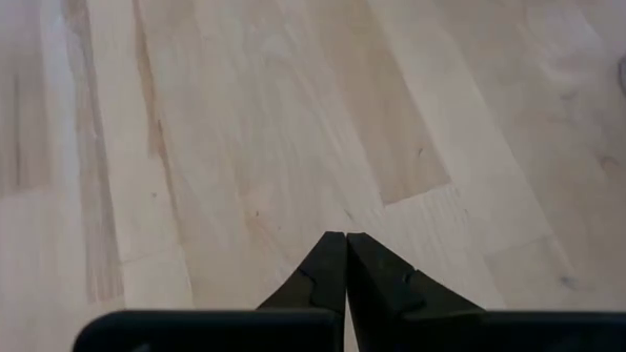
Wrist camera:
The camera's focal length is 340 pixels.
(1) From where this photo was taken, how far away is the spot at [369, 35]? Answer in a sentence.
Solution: The spot at [369, 35] has a depth from the camera of 10.6 inches.
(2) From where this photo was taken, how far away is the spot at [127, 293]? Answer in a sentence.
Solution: The spot at [127, 293] has a depth from the camera of 9.0 inches.
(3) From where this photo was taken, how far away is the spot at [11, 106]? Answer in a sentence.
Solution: The spot at [11, 106] has a depth from the camera of 11.1 inches.
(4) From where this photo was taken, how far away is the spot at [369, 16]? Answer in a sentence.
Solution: The spot at [369, 16] has a depth from the camera of 10.8 inches.
